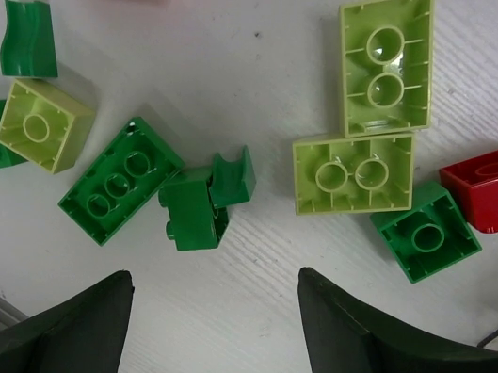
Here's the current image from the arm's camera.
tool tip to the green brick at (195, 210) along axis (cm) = 2.8
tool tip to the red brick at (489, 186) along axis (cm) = 1.9
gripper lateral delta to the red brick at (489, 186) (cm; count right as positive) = +10.3
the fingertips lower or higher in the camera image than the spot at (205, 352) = higher
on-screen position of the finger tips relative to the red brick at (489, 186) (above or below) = below
